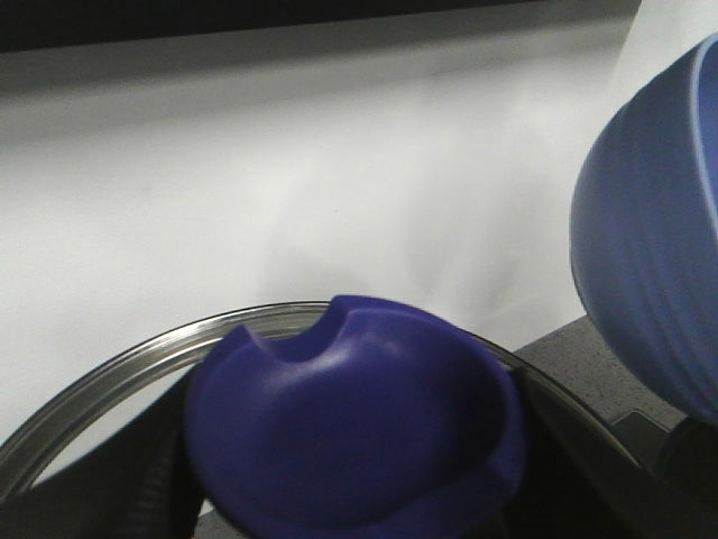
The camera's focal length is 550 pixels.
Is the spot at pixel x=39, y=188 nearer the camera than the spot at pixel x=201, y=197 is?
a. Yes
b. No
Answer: a
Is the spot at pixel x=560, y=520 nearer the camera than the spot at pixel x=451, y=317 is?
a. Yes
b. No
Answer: a
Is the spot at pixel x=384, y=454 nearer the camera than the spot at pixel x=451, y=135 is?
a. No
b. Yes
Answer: b
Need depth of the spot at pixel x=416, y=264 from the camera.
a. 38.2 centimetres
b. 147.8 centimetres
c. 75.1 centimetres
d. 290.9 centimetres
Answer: a
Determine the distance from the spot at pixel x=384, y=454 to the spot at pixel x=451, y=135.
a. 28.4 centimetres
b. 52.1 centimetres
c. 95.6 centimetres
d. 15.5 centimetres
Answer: a
